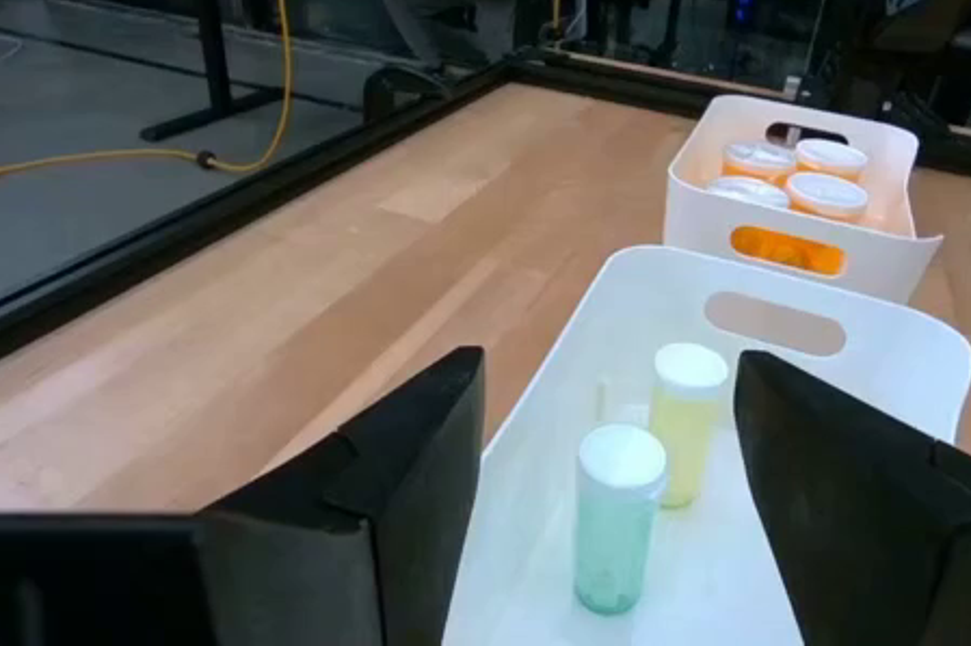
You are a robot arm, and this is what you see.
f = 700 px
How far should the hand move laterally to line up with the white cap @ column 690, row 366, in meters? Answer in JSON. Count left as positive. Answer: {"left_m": -0.040}
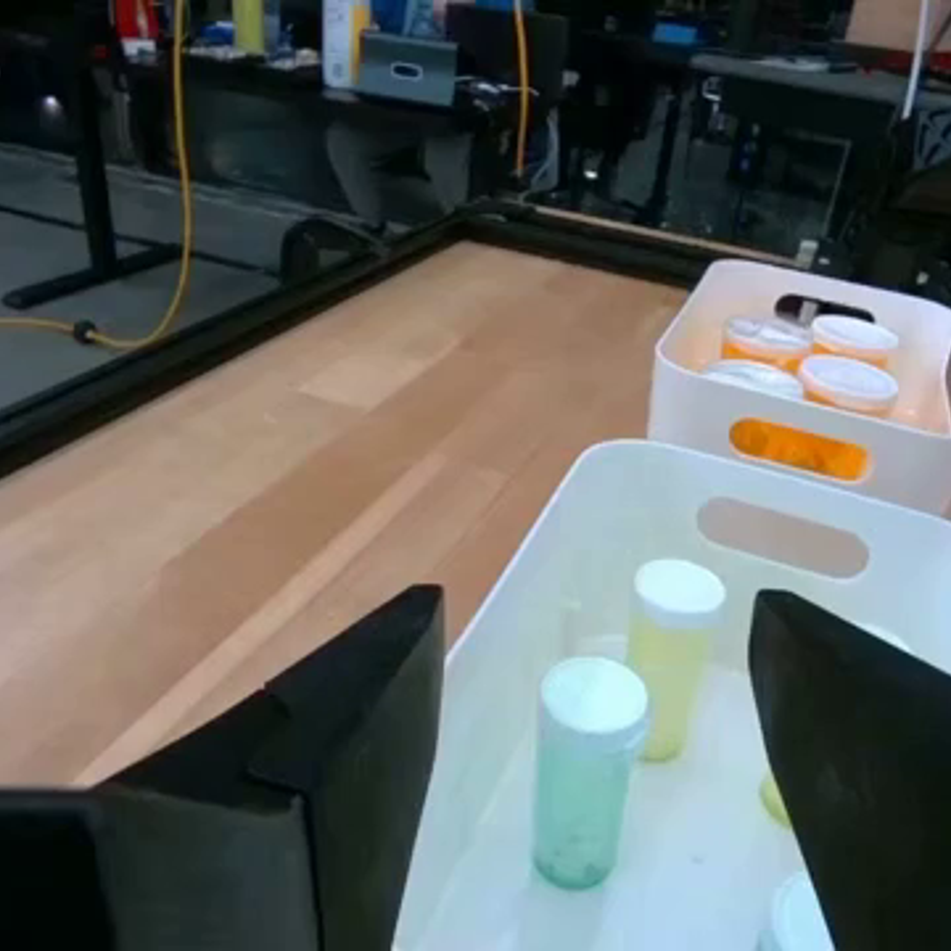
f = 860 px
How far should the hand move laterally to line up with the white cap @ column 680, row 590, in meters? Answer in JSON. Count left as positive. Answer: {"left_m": -0.035}
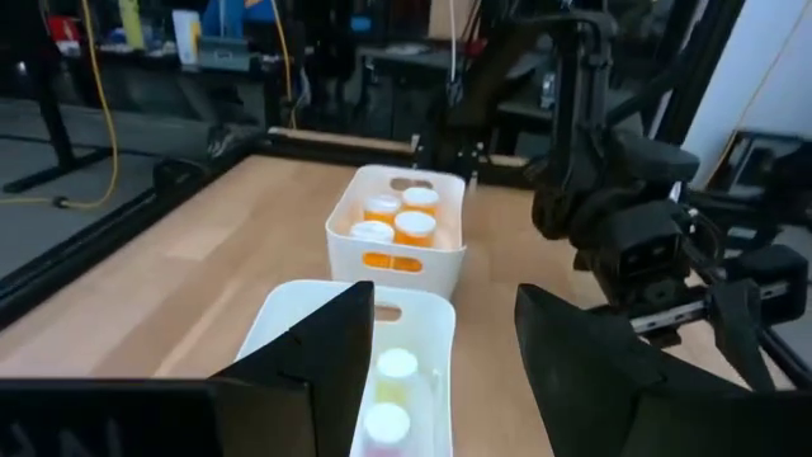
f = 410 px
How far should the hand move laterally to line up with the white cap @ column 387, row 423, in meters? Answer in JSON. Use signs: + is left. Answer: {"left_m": 0.025}
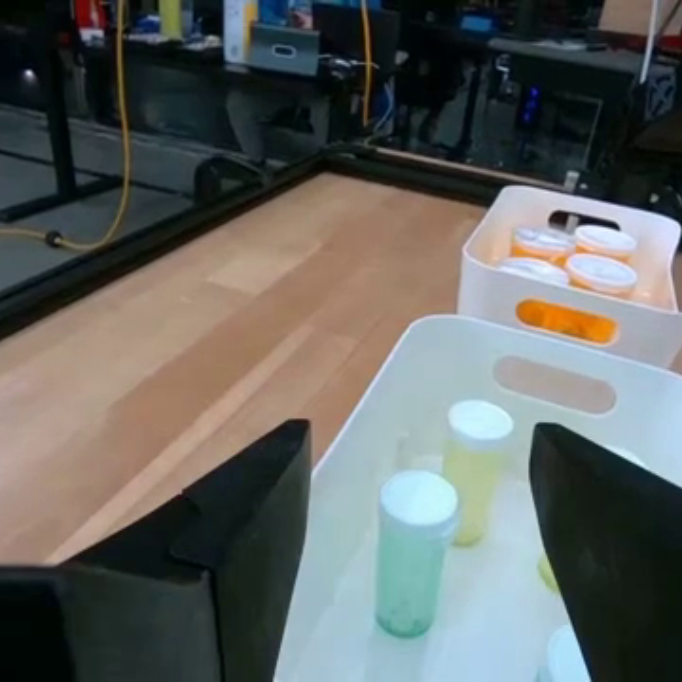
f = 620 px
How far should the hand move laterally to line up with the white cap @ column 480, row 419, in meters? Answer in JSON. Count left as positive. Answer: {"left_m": -0.035}
